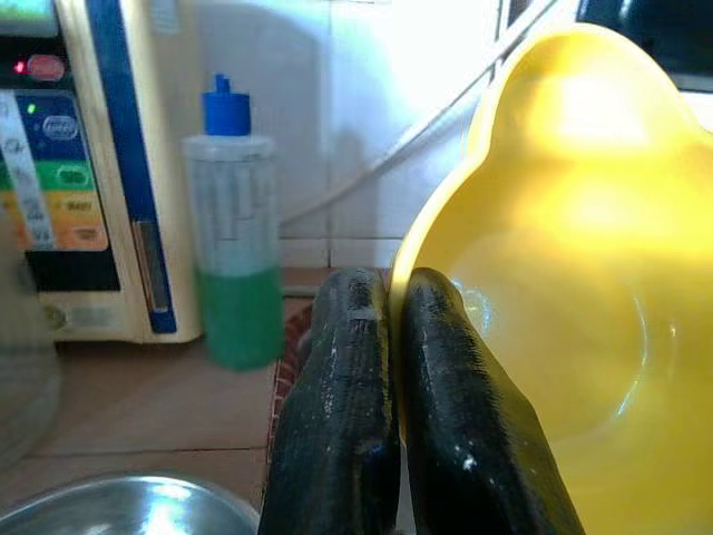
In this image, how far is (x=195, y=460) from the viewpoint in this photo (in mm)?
268

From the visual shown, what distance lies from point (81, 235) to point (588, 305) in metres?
0.305

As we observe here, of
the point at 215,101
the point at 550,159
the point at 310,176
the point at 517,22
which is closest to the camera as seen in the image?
the point at 550,159

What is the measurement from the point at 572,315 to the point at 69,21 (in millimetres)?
297

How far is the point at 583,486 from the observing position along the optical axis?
0.445 feet

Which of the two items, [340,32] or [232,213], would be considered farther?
[340,32]

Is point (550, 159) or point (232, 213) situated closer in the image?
point (550, 159)

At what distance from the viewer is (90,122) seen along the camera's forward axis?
0.270 meters

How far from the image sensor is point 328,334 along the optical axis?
7.2cm

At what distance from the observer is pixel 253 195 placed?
11.72 inches

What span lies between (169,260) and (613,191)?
275 millimetres

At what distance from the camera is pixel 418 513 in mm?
63

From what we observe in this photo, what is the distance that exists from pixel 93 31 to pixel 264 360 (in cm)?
24.5

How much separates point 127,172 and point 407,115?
28.9 centimetres

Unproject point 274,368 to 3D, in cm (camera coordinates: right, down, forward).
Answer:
(-6.6, 7.8, 35.6)

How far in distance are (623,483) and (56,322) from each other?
354 mm

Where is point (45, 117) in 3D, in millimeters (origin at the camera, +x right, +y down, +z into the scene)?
(-189, -93, 267)

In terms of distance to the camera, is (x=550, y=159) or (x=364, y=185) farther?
(x=364, y=185)

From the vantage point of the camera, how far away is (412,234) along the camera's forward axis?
94mm

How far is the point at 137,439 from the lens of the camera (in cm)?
28.2

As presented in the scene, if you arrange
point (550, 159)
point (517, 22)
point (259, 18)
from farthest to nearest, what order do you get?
point (259, 18) → point (517, 22) → point (550, 159)

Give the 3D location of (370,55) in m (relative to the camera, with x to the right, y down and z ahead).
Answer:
(0.014, -0.216, 0.441)

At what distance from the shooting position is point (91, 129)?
272 mm
